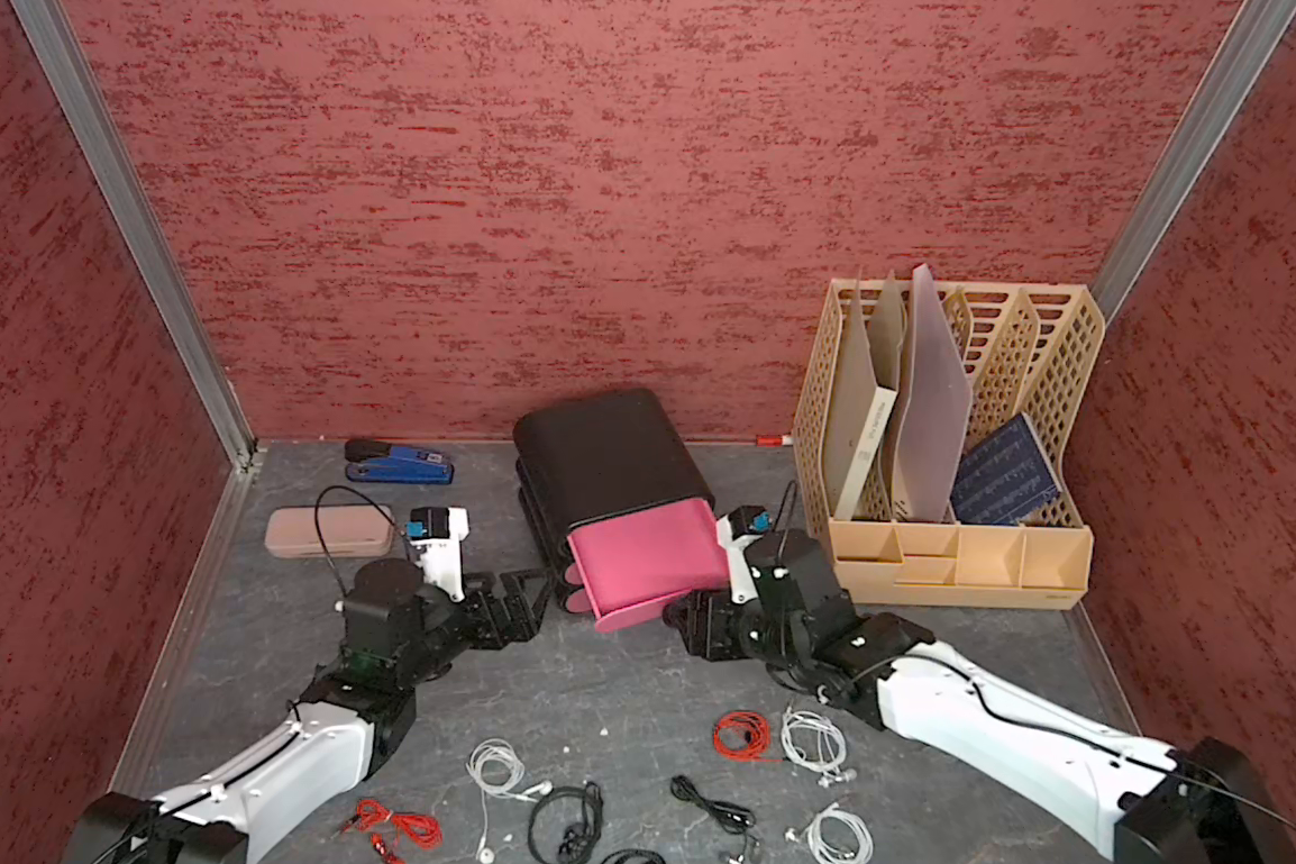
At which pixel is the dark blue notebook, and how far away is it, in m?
(1004, 475), 1.039 m
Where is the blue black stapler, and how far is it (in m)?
(382, 461), 1.175 m
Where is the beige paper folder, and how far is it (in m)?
(870, 373), 0.880 m
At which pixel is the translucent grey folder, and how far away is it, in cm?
(930, 429), 104.5 cm
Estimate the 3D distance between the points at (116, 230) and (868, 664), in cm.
95.7
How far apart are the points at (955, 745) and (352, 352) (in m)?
0.912
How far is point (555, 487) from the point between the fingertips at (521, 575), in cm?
14.9
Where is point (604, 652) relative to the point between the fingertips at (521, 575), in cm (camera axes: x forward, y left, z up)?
14.7, -9.0, -10.5
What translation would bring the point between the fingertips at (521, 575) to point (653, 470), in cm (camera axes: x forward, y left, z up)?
13.3, -14.9, 12.1
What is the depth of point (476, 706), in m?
0.967
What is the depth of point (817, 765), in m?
0.911
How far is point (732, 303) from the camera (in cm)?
107.6
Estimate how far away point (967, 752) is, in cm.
55.4
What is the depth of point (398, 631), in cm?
68.2
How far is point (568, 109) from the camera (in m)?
0.876
